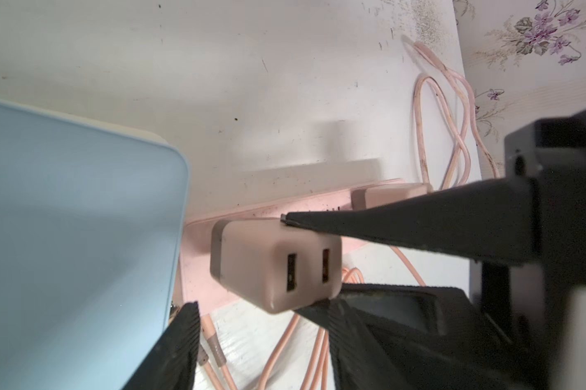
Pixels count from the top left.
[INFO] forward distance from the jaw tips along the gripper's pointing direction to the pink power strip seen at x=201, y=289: 0.033 metres.
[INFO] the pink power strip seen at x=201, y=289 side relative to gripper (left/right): Left.
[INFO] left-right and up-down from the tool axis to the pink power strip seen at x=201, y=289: Left 0.032 metres, down 0.028 metres.
